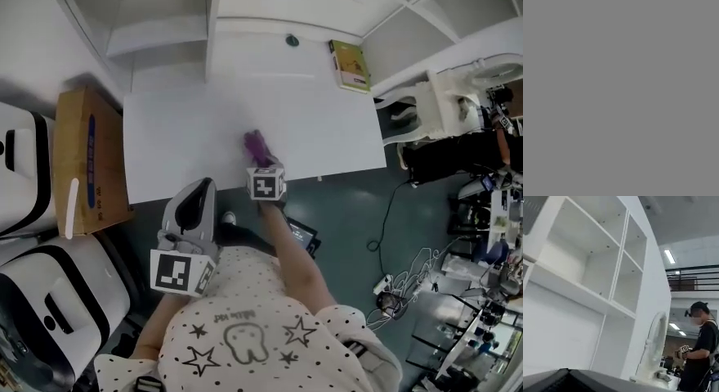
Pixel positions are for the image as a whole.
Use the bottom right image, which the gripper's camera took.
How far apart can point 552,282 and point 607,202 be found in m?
0.638

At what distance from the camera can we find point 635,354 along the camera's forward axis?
149.0 centimetres

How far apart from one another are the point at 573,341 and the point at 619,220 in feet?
2.690

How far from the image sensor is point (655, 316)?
6.367 ft

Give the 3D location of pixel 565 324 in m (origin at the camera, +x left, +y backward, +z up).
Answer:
(0.310, -0.741, -0.177)

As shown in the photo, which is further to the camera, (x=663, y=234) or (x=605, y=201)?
(x=663, y=234)

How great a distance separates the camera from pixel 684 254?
5.596 metres

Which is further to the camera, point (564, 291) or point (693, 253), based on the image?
point (693, 253)

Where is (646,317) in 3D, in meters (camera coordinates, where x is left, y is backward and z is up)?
(-0.305, -1.675, -0.274)

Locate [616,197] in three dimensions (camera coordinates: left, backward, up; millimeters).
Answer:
(-8, -777, 582)

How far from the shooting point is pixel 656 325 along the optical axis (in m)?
1.866

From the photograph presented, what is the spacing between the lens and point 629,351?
2.781ft

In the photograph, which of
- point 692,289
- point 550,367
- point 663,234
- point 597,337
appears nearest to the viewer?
point 550,367

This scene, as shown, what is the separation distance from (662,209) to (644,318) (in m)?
4.634

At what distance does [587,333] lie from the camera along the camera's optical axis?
2.889ft

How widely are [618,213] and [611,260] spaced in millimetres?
378

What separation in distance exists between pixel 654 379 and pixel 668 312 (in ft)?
4.262

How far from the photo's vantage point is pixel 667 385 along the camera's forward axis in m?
1.382

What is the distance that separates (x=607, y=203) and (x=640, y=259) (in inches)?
17.14

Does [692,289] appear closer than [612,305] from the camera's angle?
No

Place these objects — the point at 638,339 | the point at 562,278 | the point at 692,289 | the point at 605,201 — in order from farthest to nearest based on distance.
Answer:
1. the point at 692,289
2. the point at 638,339
3. the point at 605,201
4. the point at 562,278

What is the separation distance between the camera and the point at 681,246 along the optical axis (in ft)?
17.455

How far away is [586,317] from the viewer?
878mm
